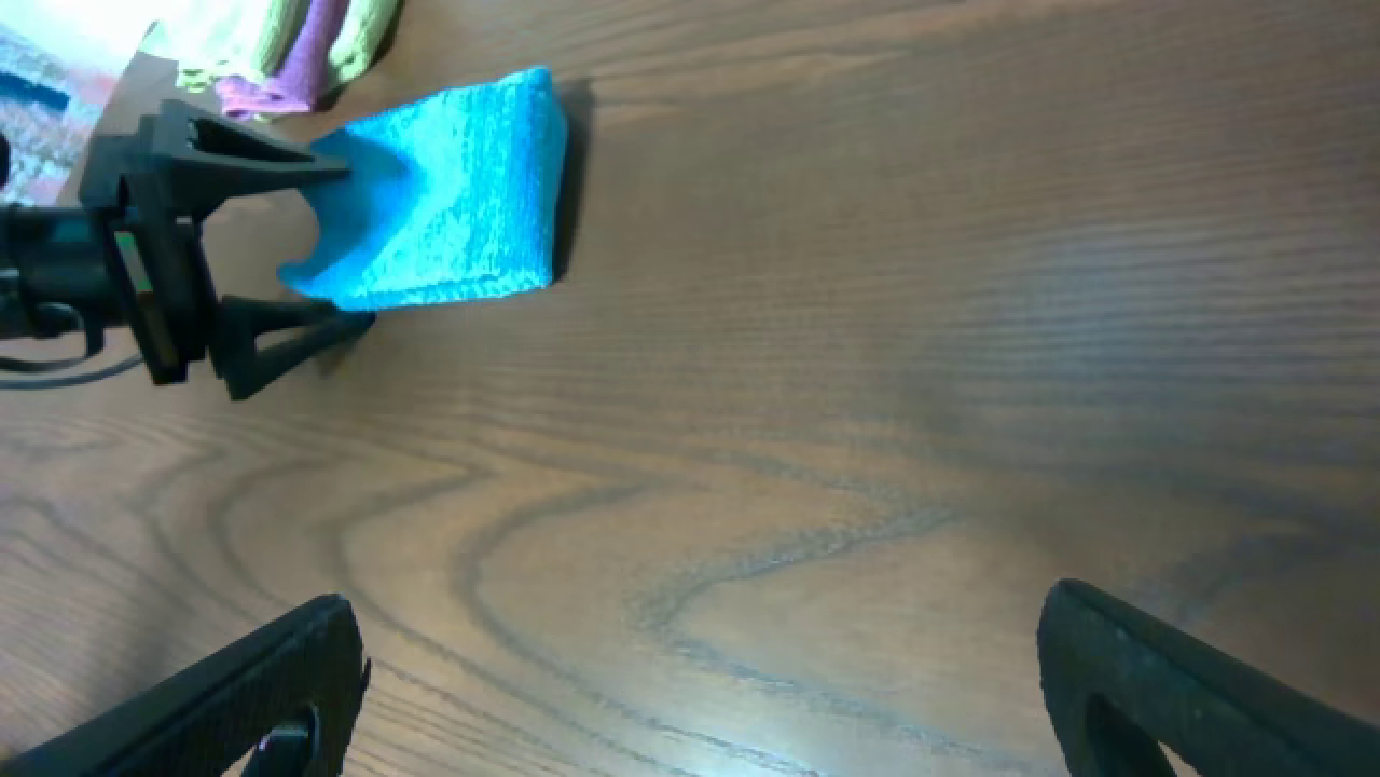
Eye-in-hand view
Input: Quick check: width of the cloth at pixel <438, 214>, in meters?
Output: around 0.099 meters
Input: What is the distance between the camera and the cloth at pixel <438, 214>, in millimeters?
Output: around 330 millimeters
